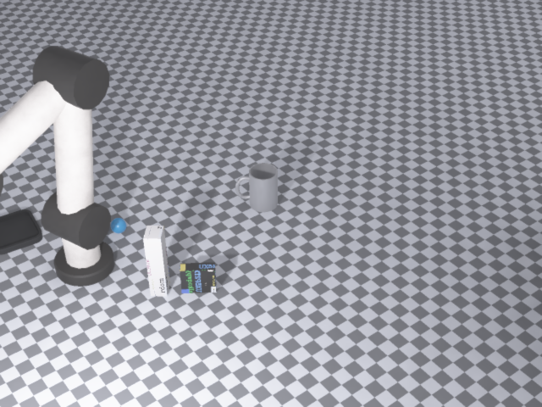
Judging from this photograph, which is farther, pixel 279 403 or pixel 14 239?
pixel 14 239

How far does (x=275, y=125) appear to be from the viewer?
248.2 cm

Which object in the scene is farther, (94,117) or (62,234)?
(94,117)

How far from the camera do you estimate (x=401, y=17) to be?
10.029 feet

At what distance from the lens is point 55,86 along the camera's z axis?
167.8cm

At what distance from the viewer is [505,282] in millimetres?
1942

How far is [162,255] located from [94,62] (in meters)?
0.45

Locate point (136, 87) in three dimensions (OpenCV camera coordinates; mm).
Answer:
(-437, -376, 2658)

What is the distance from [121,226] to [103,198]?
0.17 meters

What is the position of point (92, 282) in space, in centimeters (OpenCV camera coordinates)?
(-42.2, 18.7, 193.2)

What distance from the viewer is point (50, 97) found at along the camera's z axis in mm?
1684

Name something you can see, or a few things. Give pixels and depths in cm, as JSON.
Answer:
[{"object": "ball", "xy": [118, 225], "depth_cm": 206.1}]

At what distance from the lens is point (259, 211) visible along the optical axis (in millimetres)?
2153

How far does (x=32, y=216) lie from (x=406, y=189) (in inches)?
39.19

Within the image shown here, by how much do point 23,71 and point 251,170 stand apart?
105.3 centimetres

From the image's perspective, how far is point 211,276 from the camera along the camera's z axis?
6.189ft

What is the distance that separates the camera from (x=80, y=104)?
1.69m

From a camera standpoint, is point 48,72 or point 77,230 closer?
point 48,72
